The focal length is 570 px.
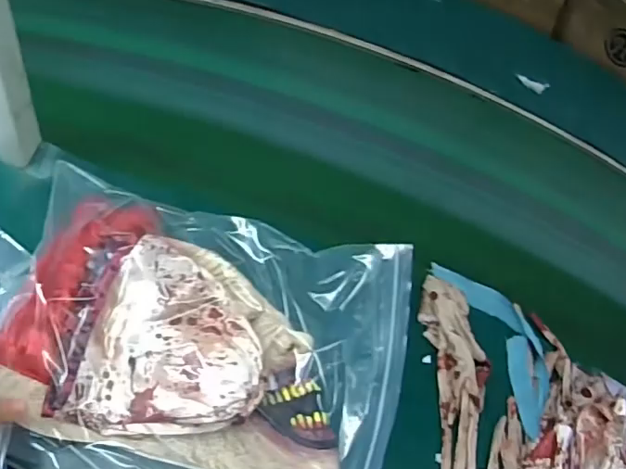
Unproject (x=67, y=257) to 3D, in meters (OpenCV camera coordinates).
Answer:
(-0.207, 0.018, 0.453)

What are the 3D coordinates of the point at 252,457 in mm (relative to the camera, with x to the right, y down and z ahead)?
(-44, 189, 465)

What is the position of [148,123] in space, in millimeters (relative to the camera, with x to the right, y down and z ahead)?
(-200, -142, 691)

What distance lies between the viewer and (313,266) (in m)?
0.573

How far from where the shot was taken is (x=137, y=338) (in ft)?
1.502

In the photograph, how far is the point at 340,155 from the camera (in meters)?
0.700

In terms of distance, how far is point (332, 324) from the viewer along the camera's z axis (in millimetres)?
542

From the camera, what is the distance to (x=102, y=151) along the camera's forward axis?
0.668 m

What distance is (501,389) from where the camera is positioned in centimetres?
58.9

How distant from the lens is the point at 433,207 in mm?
682

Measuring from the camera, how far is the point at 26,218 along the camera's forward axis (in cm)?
56.0

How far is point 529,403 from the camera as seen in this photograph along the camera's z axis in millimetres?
568
